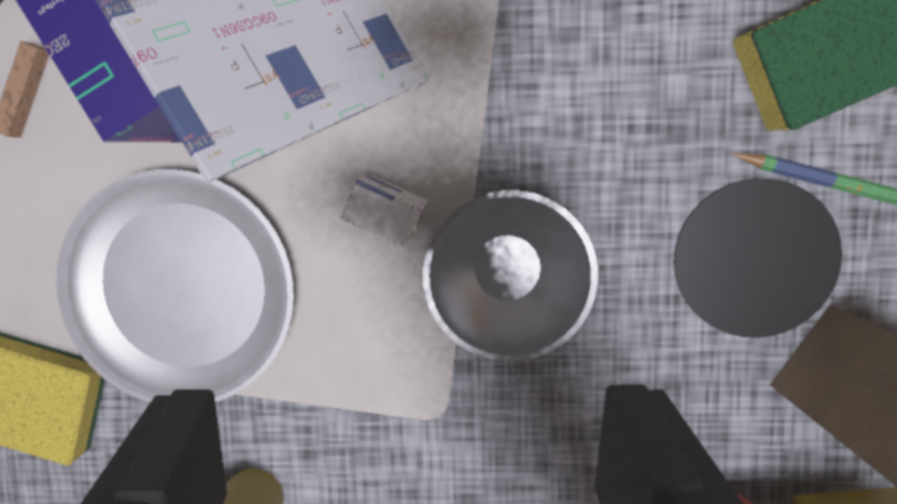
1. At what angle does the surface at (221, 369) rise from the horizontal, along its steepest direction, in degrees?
18
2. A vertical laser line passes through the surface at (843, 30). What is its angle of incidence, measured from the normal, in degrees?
0
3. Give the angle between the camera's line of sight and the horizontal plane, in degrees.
81
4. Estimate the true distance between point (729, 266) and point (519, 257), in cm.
13.4
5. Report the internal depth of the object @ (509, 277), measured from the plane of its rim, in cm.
3.0
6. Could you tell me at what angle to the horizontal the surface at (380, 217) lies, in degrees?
0
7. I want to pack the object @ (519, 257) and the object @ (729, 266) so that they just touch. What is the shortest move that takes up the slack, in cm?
6.3
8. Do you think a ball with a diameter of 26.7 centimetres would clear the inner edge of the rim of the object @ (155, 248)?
Nope.
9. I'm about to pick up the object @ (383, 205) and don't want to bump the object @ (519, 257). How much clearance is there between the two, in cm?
1.2
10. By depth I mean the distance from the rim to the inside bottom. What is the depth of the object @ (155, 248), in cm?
1.4
